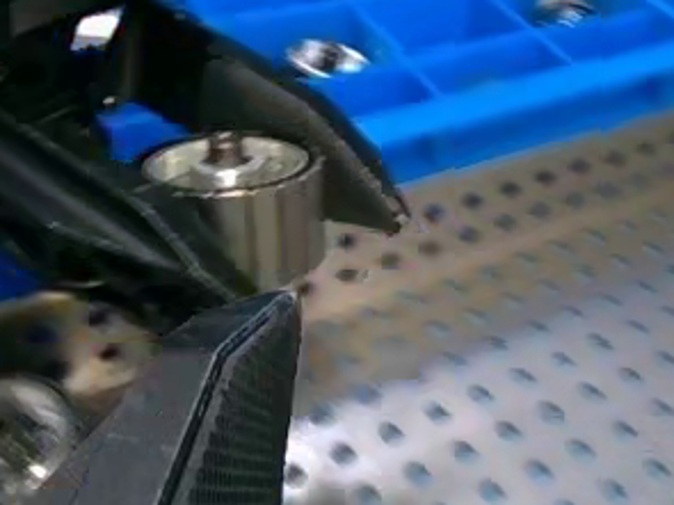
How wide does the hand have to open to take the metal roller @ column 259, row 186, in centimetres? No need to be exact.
3 centimetres
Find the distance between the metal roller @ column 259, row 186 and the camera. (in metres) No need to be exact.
0.16 metres
